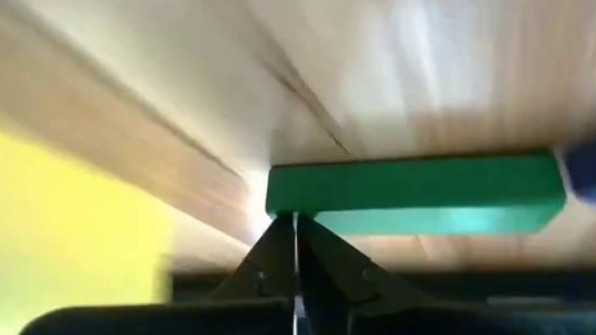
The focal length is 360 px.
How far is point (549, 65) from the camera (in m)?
0.065
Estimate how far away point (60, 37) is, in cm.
6.9
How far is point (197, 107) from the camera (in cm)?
8.5
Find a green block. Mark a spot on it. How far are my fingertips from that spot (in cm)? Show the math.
Where the fingertips would meet: pixel (303, 229), depth ≈ 10.9 cm
Green block: pixel (458, 195), depth ≈ 9.4 cm
Ahead = object depth − fingertip depth = 9.4 − 10.9 = -1.5 cm
Right of the fingertips ≈ 3.9 cm
Down from the fingertips ≈ -1.1 cm
Straight-line distance = √(ahead² + right² + down²) = √((-1.5)² + 3.9² + (-1.1)²) = 4.3 cm
